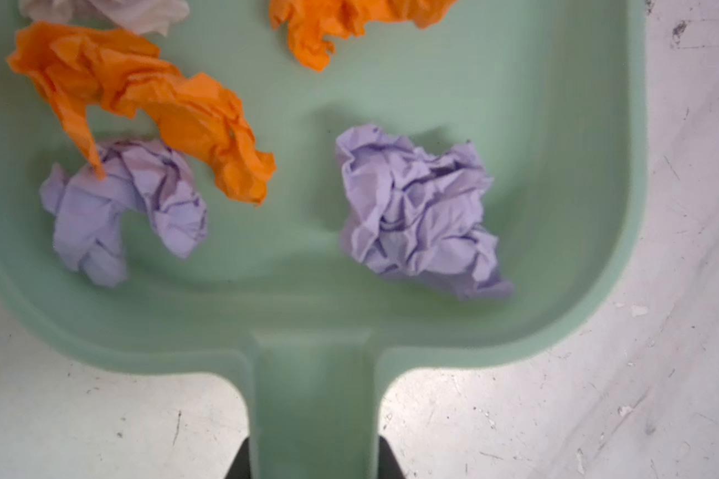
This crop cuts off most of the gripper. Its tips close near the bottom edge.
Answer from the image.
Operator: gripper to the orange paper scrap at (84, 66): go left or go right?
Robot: left
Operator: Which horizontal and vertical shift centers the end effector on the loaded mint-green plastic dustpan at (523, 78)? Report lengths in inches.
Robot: right: 2.2 in and up: 3.2 in
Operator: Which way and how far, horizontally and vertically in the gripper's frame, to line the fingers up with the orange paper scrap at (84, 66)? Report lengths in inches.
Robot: left: 1.9 in and up: 3.3 in
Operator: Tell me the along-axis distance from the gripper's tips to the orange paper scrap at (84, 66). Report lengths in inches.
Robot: 1.0 in
